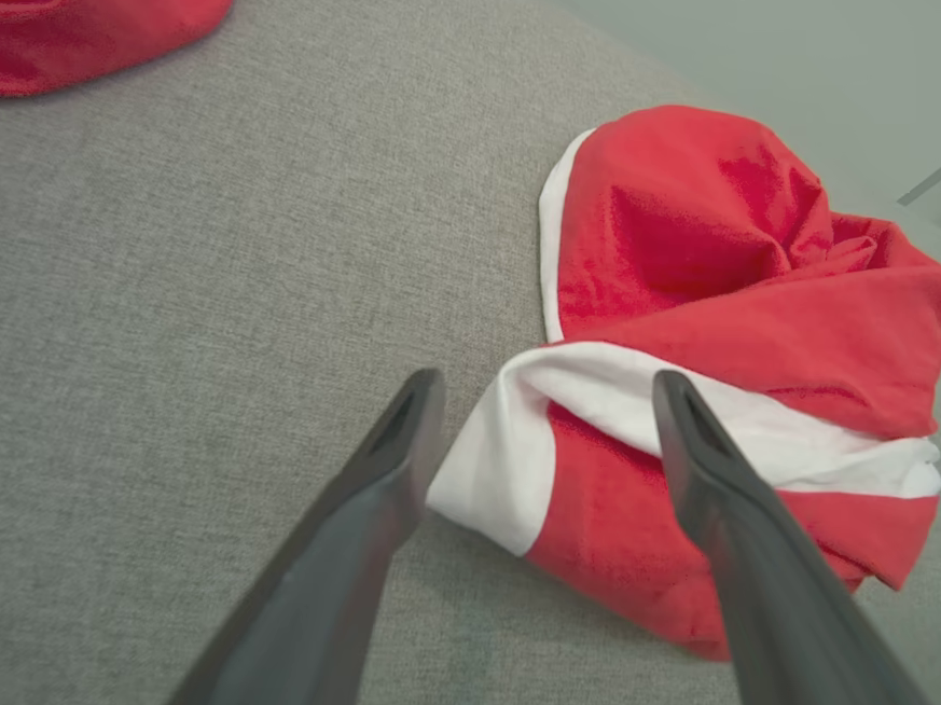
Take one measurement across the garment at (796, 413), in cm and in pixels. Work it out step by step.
Actual size ≈ 14.7 cm
Edges: (543, 319), (935, 466)
Apparent size = sqrt((935 - 543)^2 + (466 - 319)^2) = 419 px
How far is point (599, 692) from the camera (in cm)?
16.4
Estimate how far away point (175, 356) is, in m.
0.138
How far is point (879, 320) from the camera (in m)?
0.176
